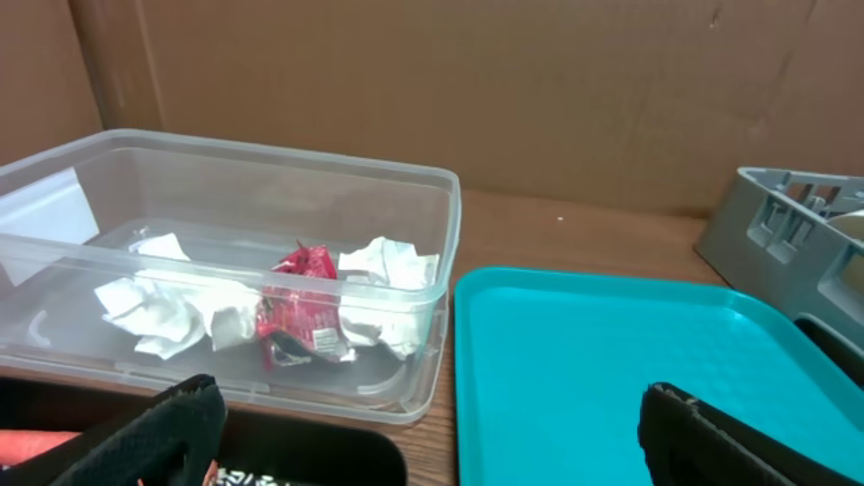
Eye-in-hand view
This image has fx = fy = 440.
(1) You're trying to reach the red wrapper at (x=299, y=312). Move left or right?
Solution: Left
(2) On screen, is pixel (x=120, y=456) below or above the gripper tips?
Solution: Below
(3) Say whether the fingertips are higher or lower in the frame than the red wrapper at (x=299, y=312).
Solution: Lower
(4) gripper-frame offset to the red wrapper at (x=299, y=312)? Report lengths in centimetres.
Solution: Left 7.9 centimetres / down 7.7 centimetres / forward 14.3 centimetres
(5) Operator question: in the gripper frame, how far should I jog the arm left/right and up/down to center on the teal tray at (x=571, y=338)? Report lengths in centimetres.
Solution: Right 11.6 centimetres / down 15.9 centimetres
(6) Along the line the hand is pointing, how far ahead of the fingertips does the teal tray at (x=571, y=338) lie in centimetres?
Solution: About 22.4 centimetres
